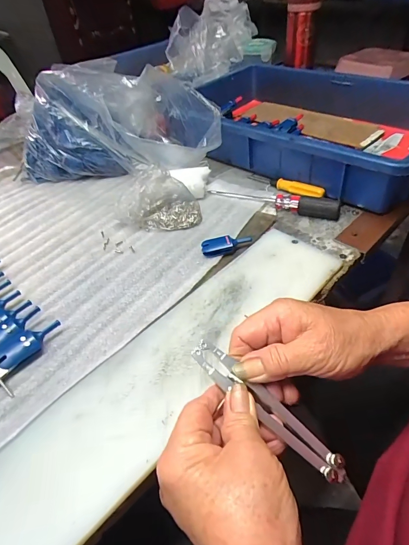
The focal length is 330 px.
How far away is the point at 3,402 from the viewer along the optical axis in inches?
10.92

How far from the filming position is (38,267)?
0.396 meters

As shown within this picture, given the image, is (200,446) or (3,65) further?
(3,65)

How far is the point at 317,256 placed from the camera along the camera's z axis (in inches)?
14.37

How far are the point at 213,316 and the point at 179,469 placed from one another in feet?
0.517

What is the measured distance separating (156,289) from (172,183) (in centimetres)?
15.8

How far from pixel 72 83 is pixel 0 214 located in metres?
0.217

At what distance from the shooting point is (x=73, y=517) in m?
0.213

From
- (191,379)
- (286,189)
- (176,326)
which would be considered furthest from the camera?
(286,189)

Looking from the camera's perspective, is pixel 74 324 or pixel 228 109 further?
pixel 228 109

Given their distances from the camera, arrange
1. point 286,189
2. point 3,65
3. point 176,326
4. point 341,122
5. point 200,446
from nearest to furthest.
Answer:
point 200,446 → point 176,326 → point 286,189 → point 341,122 → point 3,65

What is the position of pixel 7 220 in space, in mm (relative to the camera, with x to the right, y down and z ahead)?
(-278, -74, 475)

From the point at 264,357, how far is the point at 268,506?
0.085 m

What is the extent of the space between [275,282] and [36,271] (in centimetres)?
27.2

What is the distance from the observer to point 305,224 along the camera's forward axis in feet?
1.357

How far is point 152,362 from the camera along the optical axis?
0.283 metres

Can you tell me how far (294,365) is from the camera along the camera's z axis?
0.698ft

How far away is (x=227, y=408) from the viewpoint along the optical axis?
20.9 centimetres

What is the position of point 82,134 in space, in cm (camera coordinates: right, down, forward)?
(-18.6, -21.0, 50.7)

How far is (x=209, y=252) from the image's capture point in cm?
37.7

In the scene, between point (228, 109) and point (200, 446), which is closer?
point (200, 446)

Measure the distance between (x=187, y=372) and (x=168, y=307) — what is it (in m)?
0.074

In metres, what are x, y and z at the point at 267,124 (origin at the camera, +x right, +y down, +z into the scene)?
(0.117, -0.277, 0.615)
